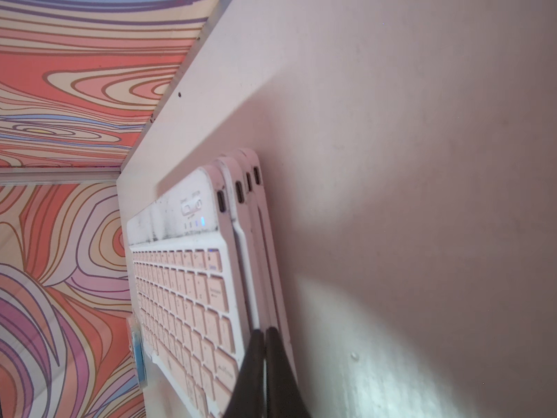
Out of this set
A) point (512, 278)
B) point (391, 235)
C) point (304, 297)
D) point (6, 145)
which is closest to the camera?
point (512, 278)

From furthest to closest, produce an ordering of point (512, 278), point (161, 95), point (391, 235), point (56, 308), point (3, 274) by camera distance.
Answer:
point (56, 308) > point (3, 274) > point (161, 95) > point (391, 235) > point (512, 278)

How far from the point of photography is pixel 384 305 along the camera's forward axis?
90 millimetres

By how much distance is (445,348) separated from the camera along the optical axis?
0.08 m

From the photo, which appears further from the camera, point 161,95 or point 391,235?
point 161,95

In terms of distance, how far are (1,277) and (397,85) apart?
2.717 feet

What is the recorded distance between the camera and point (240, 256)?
0.11m

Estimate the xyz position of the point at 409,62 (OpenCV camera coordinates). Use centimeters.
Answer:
(4.1, -4.3, 7.6)

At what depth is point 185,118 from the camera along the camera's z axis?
21.4cm

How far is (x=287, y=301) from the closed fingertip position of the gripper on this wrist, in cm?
3.6

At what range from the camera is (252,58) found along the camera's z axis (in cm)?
13.3

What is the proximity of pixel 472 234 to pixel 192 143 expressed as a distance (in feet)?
0.66

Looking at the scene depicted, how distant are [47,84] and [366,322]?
0.39 meters

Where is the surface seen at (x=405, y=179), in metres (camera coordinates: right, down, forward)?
(0.042, -0.009, 0.080)

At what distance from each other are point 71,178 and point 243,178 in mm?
714

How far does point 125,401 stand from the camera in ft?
2.13

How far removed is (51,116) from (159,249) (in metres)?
0.33

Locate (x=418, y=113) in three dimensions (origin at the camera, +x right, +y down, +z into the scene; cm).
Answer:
(4.3, -2.8, 7.6)

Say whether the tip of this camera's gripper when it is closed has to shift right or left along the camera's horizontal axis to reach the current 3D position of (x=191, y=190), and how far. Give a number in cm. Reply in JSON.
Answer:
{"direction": "left", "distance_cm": 4.0}

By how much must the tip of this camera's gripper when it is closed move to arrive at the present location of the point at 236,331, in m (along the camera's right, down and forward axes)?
(-0.013, 0.001, 0.009)

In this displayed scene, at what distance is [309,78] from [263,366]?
0.11 meters

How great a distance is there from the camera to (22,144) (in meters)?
0.40

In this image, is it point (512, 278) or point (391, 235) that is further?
point (391, 235)

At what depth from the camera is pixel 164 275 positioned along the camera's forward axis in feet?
0.59

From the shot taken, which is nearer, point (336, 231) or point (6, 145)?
point (336, 231)

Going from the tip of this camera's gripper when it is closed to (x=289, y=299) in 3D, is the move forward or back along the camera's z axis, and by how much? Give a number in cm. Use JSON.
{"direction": "forward", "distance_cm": 3.3}

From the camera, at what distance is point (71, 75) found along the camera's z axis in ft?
0.81
